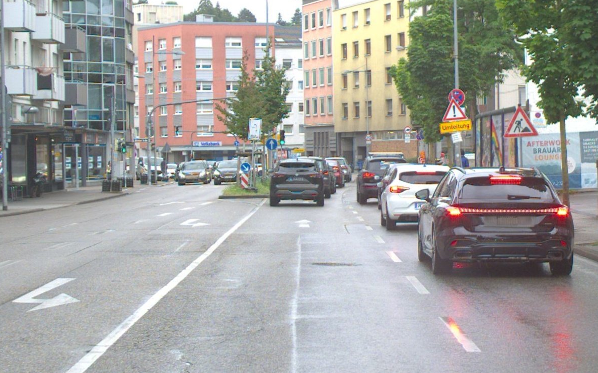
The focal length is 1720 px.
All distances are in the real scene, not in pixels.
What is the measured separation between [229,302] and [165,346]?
5.03 m

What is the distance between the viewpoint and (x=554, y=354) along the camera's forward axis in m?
14.2

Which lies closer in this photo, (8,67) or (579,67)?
(579,67)

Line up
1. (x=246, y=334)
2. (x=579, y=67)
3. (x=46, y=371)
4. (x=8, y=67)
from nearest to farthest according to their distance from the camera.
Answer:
(x=46, y=371) → (x=246, y=334) → (x=579, y=67) → (x=8, y=67)

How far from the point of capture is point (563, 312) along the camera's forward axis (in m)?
17.9

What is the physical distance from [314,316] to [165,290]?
12.4ft

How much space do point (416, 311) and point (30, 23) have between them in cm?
5698

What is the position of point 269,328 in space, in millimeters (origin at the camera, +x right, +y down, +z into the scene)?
(-273, 1321, 16144)

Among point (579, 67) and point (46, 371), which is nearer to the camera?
point (46, 371)

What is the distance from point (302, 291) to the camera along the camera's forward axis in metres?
20.7

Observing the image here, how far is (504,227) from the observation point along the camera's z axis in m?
21.7

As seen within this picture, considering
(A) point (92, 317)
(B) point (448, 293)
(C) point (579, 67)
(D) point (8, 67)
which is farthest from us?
(D) point (8, 67)

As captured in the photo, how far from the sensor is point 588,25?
28.1m

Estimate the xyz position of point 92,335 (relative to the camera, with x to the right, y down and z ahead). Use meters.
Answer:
(-1.82, 1.31, 15.26)

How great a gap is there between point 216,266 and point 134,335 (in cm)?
1002

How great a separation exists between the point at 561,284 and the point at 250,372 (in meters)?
9.83

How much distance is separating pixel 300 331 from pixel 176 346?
1658 millimetres

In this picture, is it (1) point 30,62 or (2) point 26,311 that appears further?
(1) point 30,62

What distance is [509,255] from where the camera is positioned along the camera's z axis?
22064 mm

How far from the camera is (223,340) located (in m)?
15.1

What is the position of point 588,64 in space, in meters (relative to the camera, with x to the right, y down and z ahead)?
(4.74, -1.99, 28.26)

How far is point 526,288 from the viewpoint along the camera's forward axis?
21257 millimetres

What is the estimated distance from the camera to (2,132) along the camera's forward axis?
2746 inches
